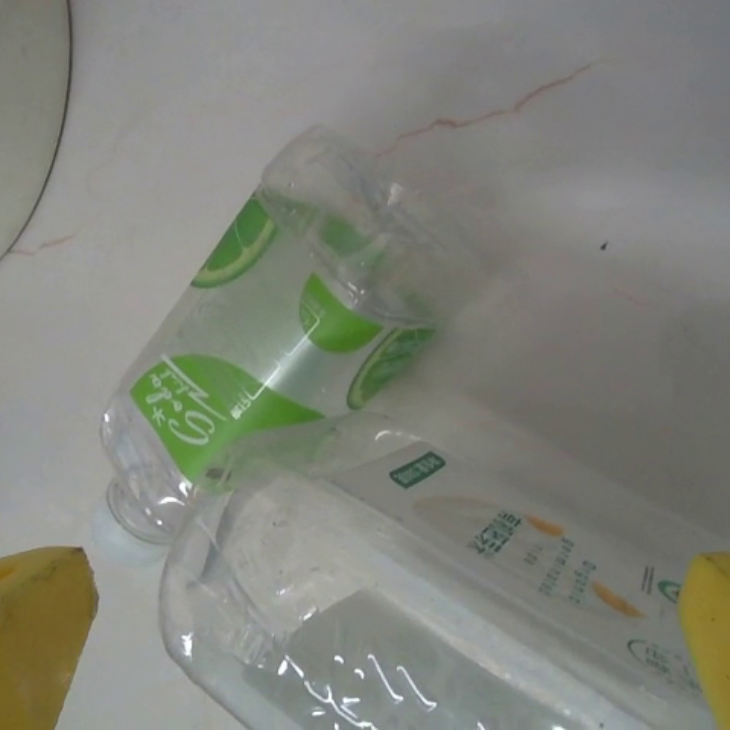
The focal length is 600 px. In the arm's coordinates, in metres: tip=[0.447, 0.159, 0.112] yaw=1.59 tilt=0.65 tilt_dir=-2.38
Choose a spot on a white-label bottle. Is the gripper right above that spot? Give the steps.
White-label bottle: at (502, 563)
Spot straight below the gripper: (429, 548)
Gap right in the image: about 0.010 m
Gap up in the image: about -0.005 m
Image right, in the arm's axes = (cos(yaw), sin(yaw)) = (cos(1.59), sin(1.59)) = (-0.019, 1.000)
Image up, in the arm's axes = (-sin(yaw), cos(yaw)) = (-1.000, -0.019)
Move = gap right * image right + gap up * image up = 0.010 * (-0.019, 1.000) + (-0.005) * (-1.000, -0.019) = (0.005, 0.010) m
Goal = tip + move = (0.447, 0.159) + (0.005, 0.010) = (0.452, 0.169) m
Length of the move = sqrt(0.005^2 + 0.010^2) = 0.011 m
Lined up (within 0.02 m)? 0.011 < 0.02, so yes
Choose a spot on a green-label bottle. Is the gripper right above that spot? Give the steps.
Green-label bottle: at (276, 350)
Spot straight below the gripper: (429, 548)
Gap right in the image: about -0.051 m
Gap up in the image: about 0.037 m
Image right, in the arm's axes = (cos(yaw), sin(yaw)) = (cos(1.59), sin(1.59)) = (-0.019, 1.000)
Image up, in the arm's axes = (-sin(yaw), cos(yaw)) = (-1.000, -0.019)
Move = gap right * image right + gap up * image up = -0.051 * (-0.019, 1.000) + 0.037 * (-1.000, -0.019) = (-0.036, -0.052) m
Goal = tip + move = (0.447, 0.159) + (-0.036, -0.052) = (0.411, 0.107) m
Length of the move = sqrt((-0.036)^2 + (-0.052)^2) = 0.063 m
Lined up (within 0.02 m)? 0.063 >= 0.02, so no
